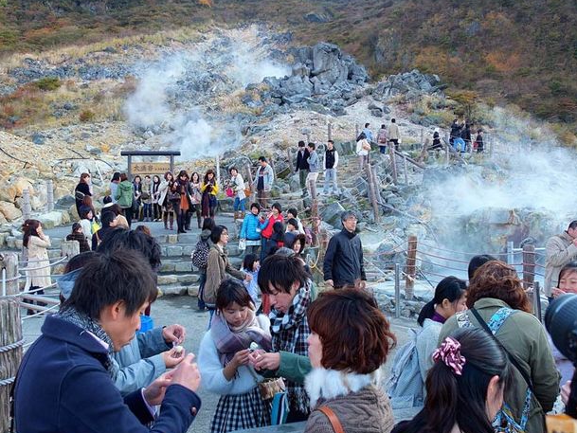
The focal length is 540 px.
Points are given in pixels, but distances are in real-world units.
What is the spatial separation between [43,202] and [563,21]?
103 feet

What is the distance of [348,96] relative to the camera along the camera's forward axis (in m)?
30.5

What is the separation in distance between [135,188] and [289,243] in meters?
8.19

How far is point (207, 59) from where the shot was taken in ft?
142

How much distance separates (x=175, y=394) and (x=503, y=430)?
1.30 meters

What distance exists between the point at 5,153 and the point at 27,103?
14.5 m

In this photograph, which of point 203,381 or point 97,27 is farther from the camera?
point 97,27

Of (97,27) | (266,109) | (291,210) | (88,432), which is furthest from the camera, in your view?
(97,27)

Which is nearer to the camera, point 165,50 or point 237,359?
point 237,359

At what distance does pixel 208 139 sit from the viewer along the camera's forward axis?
26.9 meters

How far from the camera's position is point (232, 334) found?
283 centimetres

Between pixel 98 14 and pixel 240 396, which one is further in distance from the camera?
pixel 98 14

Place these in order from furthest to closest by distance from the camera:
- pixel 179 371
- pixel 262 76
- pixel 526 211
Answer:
pixel 262 76 > pixel 526 211 > pixel 179 371

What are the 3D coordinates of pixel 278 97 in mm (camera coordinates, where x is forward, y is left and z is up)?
(30449, 585, 6689)

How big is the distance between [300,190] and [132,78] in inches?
1012

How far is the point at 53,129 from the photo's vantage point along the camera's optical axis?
29.1 m

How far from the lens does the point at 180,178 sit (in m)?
12.6

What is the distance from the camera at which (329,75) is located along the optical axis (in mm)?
34192

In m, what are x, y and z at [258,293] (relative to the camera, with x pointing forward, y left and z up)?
(5.97, 0.33, -0.84)

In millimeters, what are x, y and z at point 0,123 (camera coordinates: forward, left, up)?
(30993, 16468, 5309)

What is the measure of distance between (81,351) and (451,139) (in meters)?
20.8

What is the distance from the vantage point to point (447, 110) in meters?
27.4

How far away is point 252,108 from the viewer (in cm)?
2943
